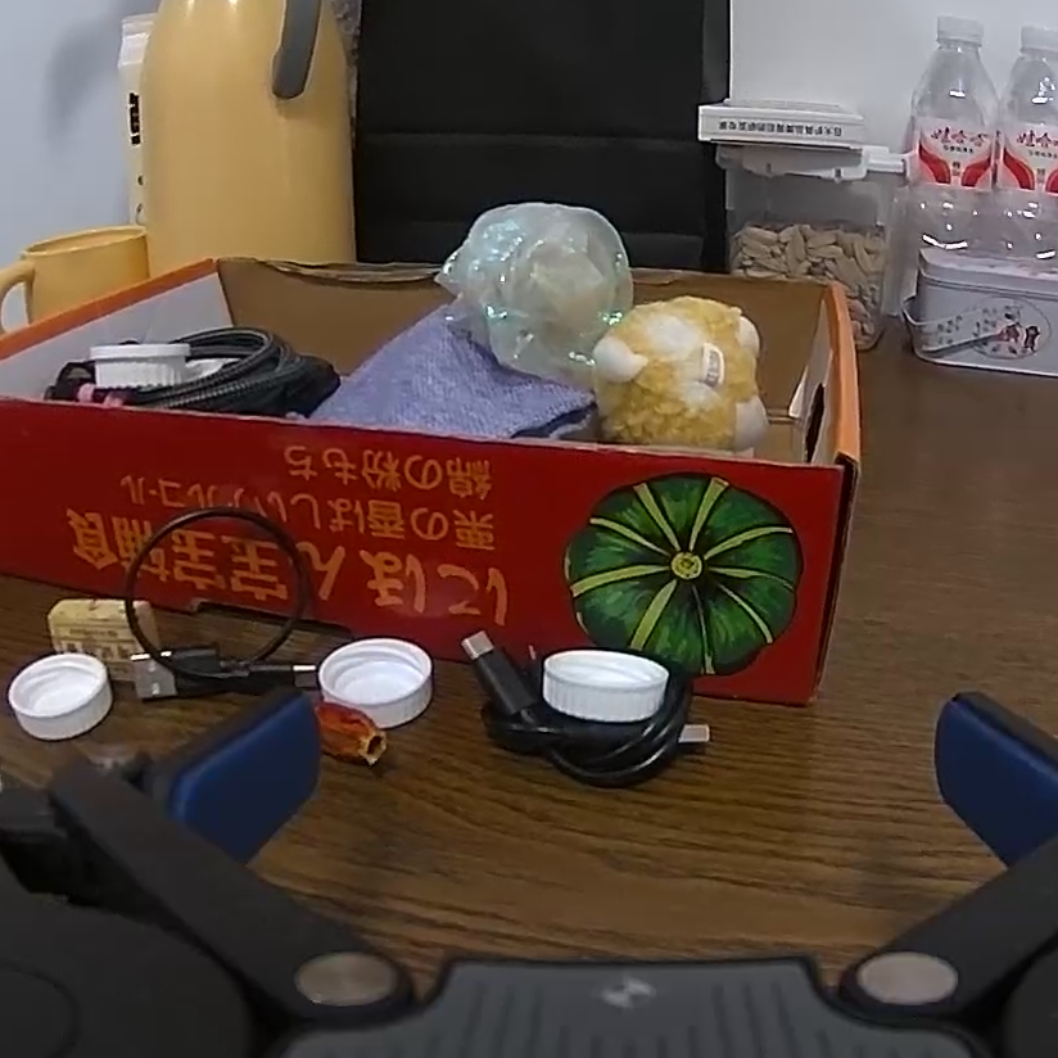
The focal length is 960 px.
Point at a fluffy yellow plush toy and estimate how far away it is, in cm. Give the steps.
Pixel: (676, 372)
Endpoints: (595, 373), (755, 373)
Apparent span = 755 - 595 = 160 px
Physical span ≈ 5.2 cm
Distance from the camera = focal length * physical span / apparent span = 960 * 5.2 / 160 = 31.2 cm
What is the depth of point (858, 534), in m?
0.352
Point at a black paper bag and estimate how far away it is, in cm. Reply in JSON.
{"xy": [547, 7], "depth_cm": 57.7}
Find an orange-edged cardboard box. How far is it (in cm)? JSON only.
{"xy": [704, 564], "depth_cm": 23.6}
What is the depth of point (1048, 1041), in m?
0.047
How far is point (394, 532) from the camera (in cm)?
24.9
